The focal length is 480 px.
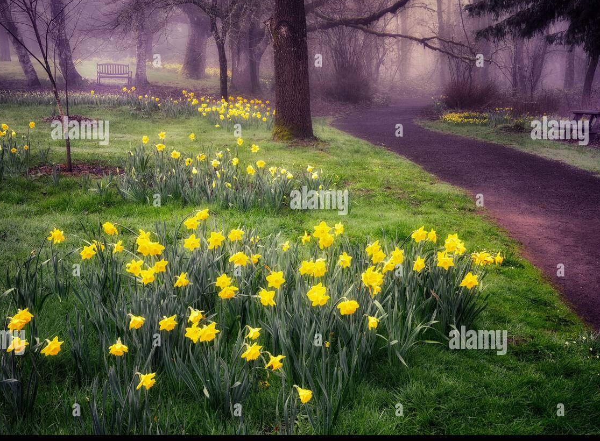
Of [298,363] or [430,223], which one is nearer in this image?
[298,363]

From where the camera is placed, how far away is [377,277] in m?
2.70

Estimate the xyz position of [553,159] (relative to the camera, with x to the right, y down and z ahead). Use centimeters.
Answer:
(538, -128, 1000)

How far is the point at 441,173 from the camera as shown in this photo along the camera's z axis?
8610 millimetres

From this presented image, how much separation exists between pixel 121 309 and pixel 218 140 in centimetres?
779

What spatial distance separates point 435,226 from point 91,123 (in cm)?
910

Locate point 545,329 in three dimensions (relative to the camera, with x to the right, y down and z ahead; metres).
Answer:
(1.73, 0.77, 3.33)

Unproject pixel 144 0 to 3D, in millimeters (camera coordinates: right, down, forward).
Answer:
(-4869, -6897, 15396)

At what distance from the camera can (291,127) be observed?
34.1 feet

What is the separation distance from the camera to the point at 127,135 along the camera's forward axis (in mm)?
10609

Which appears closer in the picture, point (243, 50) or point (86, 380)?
point (86, 380)

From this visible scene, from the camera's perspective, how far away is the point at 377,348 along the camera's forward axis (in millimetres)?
2835

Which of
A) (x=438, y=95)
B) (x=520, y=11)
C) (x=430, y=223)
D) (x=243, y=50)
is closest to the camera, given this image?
(x=430, y=223)

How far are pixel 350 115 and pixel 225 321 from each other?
17601mm

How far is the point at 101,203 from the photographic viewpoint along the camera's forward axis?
19.1 feet

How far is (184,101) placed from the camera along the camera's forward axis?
16.1m

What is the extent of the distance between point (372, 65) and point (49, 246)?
31638 millimetres

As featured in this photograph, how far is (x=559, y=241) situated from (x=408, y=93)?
3172 cm

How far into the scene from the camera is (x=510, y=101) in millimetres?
18704

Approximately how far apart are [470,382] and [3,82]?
73.0 feet

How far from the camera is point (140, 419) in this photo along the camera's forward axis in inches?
82.8

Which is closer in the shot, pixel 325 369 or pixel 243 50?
pixel 325 369

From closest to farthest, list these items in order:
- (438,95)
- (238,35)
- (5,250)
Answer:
1. (5,250)
2. (238,35)
3. (438,95)
